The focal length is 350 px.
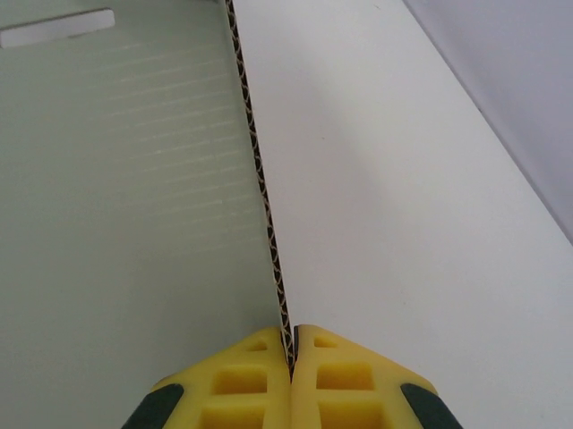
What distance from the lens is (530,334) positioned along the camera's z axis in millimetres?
318

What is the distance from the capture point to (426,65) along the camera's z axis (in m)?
0.369

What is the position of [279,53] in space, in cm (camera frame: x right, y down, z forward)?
(-0.7, -13.9, 30.0)

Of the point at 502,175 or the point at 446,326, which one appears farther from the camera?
the point at 502,175

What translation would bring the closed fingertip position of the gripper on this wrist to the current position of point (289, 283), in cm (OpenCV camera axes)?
(0.0, 1.4, 15.5)

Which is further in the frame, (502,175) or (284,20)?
(502,175)

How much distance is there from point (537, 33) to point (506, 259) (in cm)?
21.7

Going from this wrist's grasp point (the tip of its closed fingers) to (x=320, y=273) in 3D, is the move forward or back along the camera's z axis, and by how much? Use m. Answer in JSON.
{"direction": "forward", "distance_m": 0.166}

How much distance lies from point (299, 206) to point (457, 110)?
8.82 inches

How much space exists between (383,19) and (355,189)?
0.203 meters

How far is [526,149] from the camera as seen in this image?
1.267ft

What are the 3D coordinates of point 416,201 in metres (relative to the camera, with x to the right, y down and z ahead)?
(0.115, -0.011, 0.312)

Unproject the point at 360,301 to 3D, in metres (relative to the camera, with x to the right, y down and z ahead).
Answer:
(0.055, 0.067, 0.266)

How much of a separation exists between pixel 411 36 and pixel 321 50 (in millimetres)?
123

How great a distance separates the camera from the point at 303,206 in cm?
26.9

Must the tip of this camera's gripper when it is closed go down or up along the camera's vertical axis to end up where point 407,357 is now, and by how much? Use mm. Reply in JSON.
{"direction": "down", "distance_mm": 75}

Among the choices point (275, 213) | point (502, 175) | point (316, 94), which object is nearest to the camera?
point (275, 213)

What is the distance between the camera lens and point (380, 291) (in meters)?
0.274

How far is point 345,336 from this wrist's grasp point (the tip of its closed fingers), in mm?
174

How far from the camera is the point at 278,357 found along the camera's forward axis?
0.075 metres

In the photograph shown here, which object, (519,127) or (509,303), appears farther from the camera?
(519,127)

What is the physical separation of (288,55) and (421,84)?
0.147m

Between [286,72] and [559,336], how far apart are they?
1.160ft

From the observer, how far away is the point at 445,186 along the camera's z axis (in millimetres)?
331

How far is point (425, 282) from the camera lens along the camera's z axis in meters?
0.292

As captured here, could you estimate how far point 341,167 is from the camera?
0.958ft

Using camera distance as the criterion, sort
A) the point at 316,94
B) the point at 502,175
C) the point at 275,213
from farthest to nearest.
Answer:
the point at 502,175, the point at 316,94, the point at 275,213
